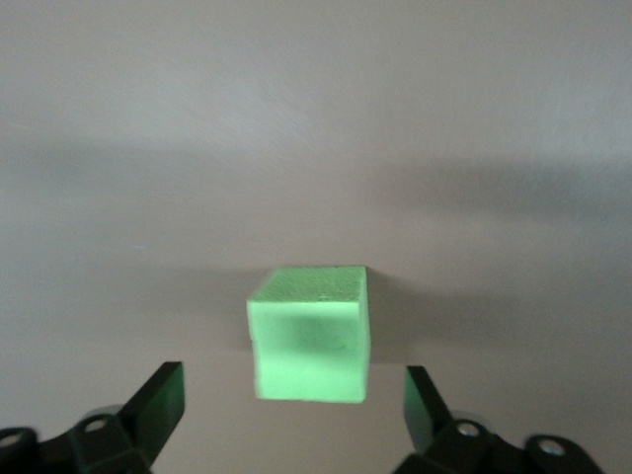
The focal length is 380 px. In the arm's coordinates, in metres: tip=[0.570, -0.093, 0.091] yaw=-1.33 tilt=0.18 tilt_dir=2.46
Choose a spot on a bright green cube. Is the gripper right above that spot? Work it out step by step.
Bright green cube: pixel (308, 313)
Where the gripper would land: (310, 342)
Error right in the picture ≈ 0.000 m
Error up in the picture ≈ 0.016 m
Picture right, in the arm's axes = (cos(yaw), sin(yaw)) = (cos(-1.33), sin(-1.33)) = (0.238, -0.971)
Picture up, in the arm's axes = (-sin(yaw), cos(yaw)) = (0.971, 0.238)
Move = error right × picture right + error up × picture up = 0.000 × (0.238, -0.971) + 0.016 × (0.971, 0.238) = (0.016, 0.004) m
Target = tip + move = (0.570, -0.093) + (0.016, 0.004) = (0.586, -0.089) m
Length of the move = √(0.016² + 0.004²) = 0.016 m
Lined up (within 0.02 m)? 0.016 < 0.02, so yes
